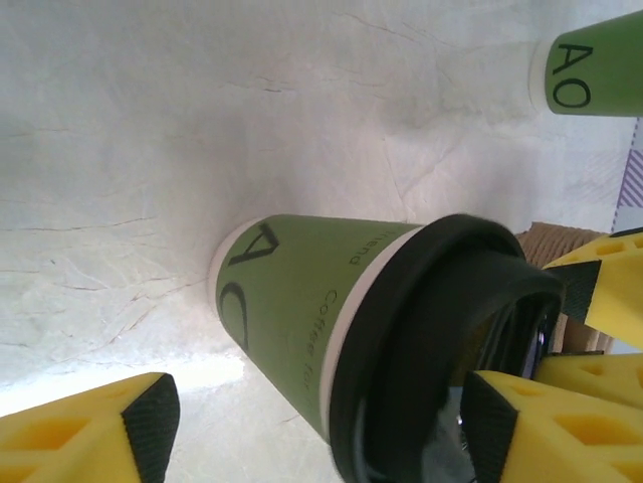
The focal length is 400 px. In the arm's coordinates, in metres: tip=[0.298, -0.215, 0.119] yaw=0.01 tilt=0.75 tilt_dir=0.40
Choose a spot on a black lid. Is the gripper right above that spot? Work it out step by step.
Black lid: at (460, 274)
Where the gripper would land: (319, 392)
Error right in the image ≈ 0.032 m
Error up in the image ≈ 0.026 m
Image right, in the arm's axes = (cos(yaw), sin(yaw)) = (cos(0.01), sin(0.01)) = (1.000, 0.010)
Image up, in the arm's axes = (-sin(yaw), cos(yaw)) = (-0.010, 1.000)
Move = error right * image right + error up * image up = 0.032 * (1.000, 0.010) + 0.026 * (-0.010, 1.000) = (0.032, 0.026) m
New position = tip + move = (0.298, -0.215) + (0.032, 0.026) = (0.330, -0.189) m
Length of the move = sqrt(0.032^2 + 0.026^2) = 0.041 m
Lined up (within 0.02 m)? 0.041 >= 0.02, so no
